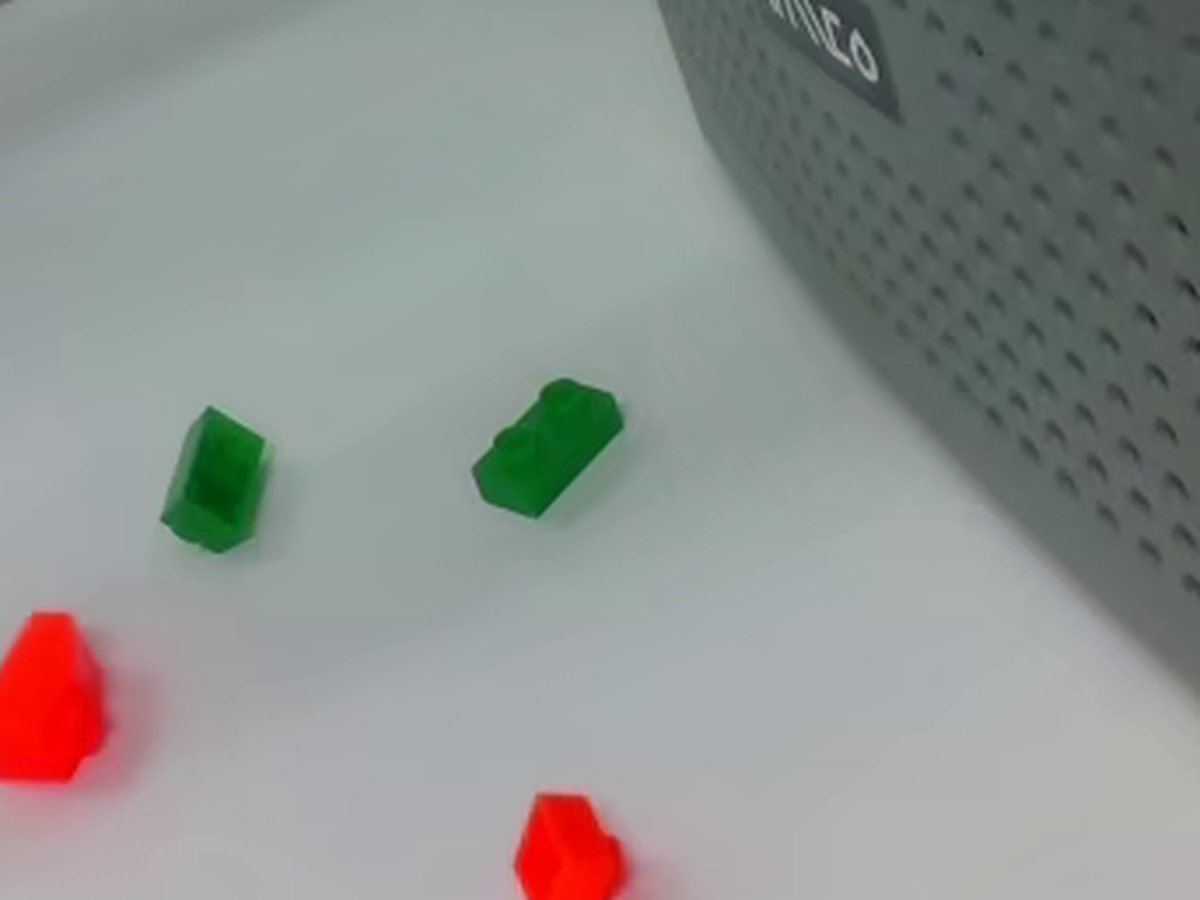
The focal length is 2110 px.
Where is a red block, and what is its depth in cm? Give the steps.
Location: (40, 716)
Edge pixels: (2, 778), (86, 649)
Size in the image = sqrt((86 - 2)**2 + (778 - 649)**2) = 154 px
Real size ~ 3.0 cm
Distance = focal length * real size / size in the image = 2110 * 3.0 / 154 = 41.1 cm
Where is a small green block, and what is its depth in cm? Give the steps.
Location: (558, 435)
Edge pixels: (494, 503), (599, 391)
Size in the image = sqrt((599 - 494)**2 + (503 - 391)**2) = 154 px
Real size ~ 3.3 cm
Distance = focal length * real size / size in the image = 2110 * 3.3 / 154 = 45.2 cm
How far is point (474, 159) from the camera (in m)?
0.571
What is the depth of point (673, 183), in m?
0.528
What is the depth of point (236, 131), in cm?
63.3
